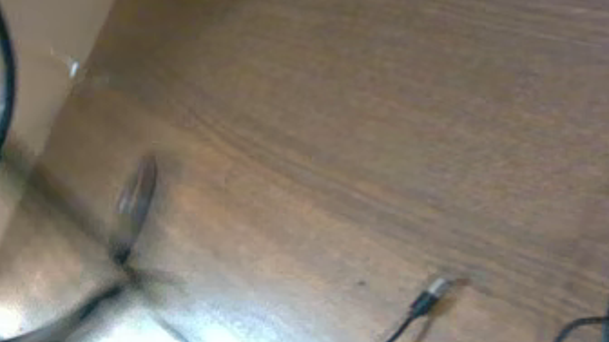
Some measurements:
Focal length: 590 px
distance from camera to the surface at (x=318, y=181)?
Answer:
0.505 m
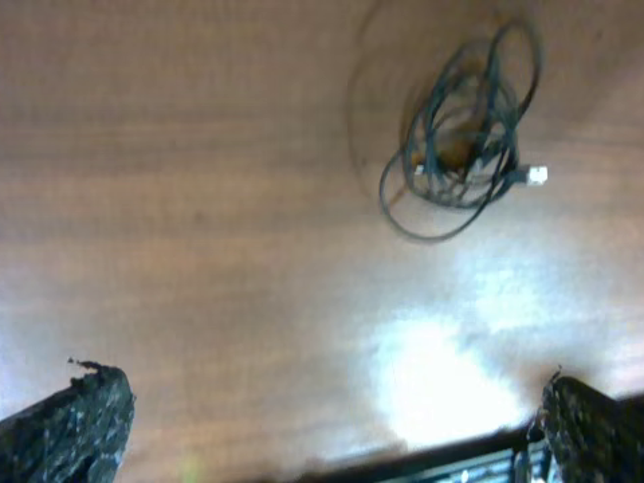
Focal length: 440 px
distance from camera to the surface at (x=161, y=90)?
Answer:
0.302 m
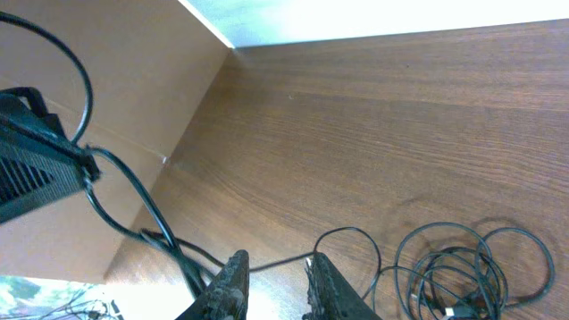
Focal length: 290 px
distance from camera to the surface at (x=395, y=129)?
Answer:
0.477 m
